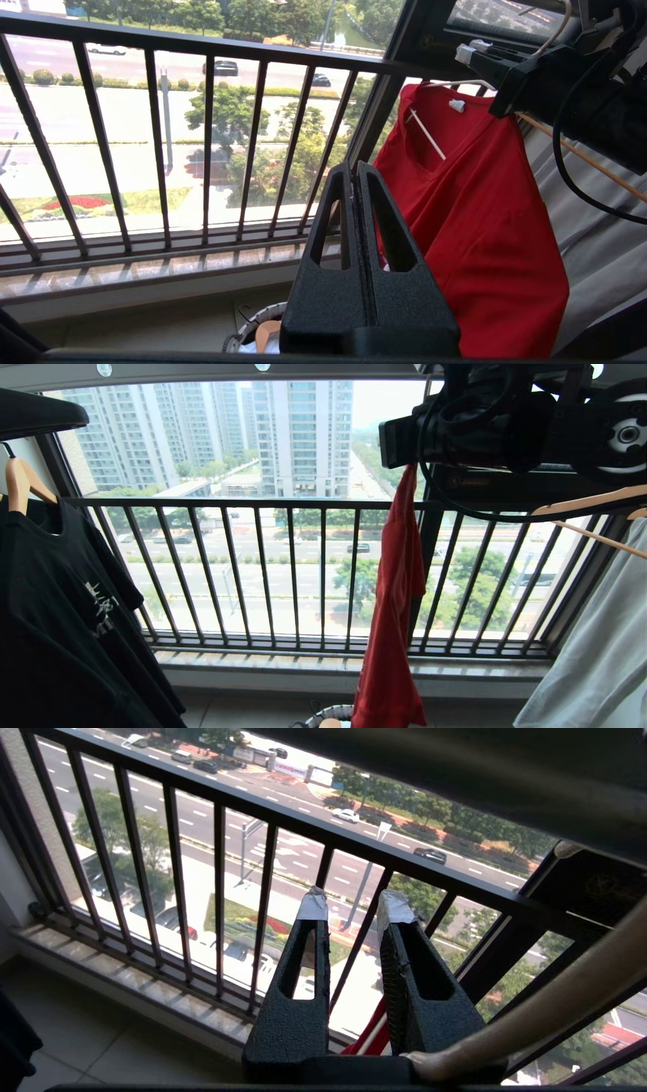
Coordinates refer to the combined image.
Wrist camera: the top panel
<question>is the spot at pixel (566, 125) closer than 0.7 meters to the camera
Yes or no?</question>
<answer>yes</answer>
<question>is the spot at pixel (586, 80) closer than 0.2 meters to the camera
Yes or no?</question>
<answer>no</answer>
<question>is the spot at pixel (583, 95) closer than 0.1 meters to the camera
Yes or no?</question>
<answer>no</answer>
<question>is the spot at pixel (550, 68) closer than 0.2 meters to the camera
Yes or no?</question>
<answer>no</answer>
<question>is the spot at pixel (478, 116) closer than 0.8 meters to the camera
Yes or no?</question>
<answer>yes</answer>
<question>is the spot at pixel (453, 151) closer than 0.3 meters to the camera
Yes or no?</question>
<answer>no</answer>
